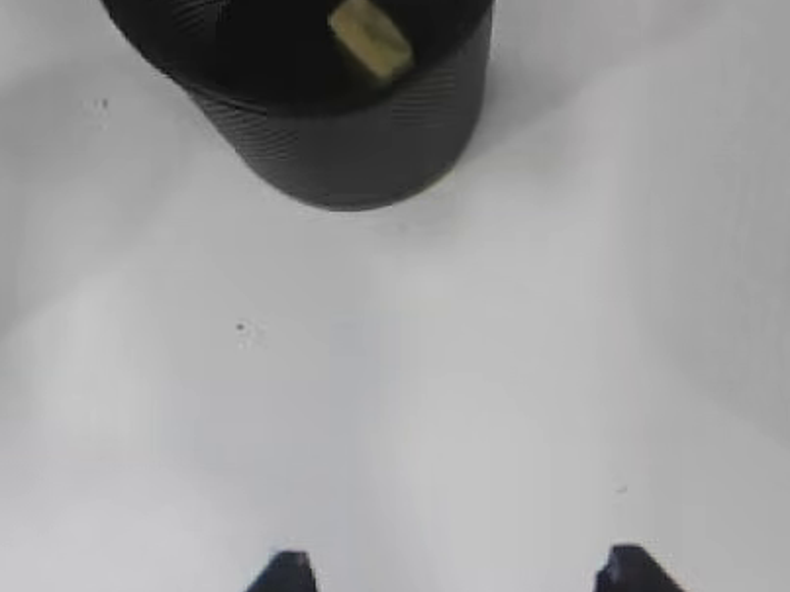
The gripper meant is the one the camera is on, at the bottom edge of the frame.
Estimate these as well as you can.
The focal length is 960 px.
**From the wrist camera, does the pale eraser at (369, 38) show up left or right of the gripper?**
My answer: left.

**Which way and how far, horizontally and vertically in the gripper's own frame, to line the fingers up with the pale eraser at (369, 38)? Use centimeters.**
It's 1.8cm to the left and 4.9cm up in the gripper's frame.

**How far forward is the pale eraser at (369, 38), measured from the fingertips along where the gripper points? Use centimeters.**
That'd be 16.6cm.

